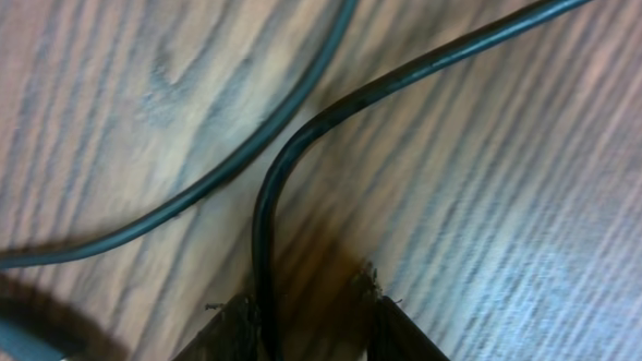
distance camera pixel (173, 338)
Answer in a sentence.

Pixel (173, 338) appears at a camera distance of 0.101 meters.

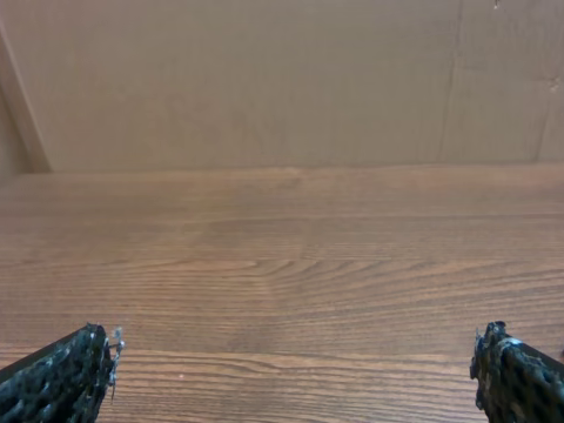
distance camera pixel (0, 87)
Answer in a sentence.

Pixel (0, 87) appears at a camera distance of 0.627 meters.

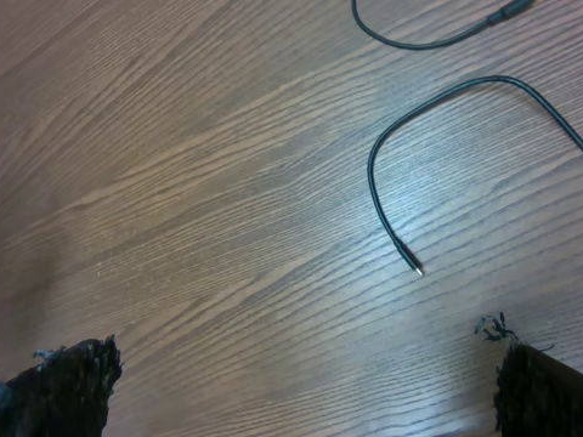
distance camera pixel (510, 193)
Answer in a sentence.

Pixel (510, 193) appears at a camera distance of 0.307 meters.

